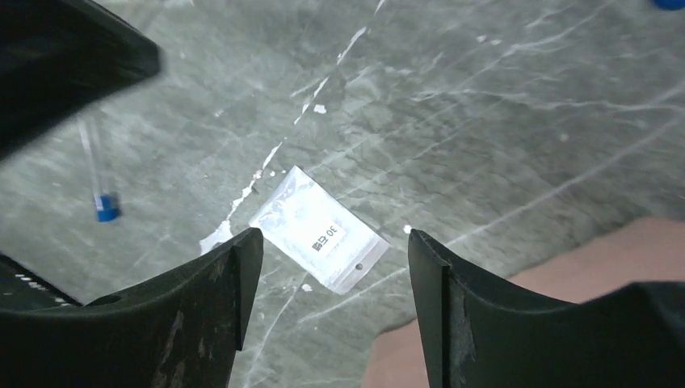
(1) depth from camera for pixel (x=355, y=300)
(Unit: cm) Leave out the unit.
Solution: 28.7
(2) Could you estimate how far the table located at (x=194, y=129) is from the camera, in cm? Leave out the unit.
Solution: 26.1
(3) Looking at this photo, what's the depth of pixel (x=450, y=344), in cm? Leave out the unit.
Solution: 8.9
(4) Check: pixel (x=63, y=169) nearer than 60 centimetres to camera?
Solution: yes
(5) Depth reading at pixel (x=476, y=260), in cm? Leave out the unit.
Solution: 27.5
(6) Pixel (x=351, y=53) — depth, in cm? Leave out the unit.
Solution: 24.5
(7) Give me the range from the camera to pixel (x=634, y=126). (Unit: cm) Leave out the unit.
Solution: 24.9
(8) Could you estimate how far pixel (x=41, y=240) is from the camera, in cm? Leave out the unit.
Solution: 28.6
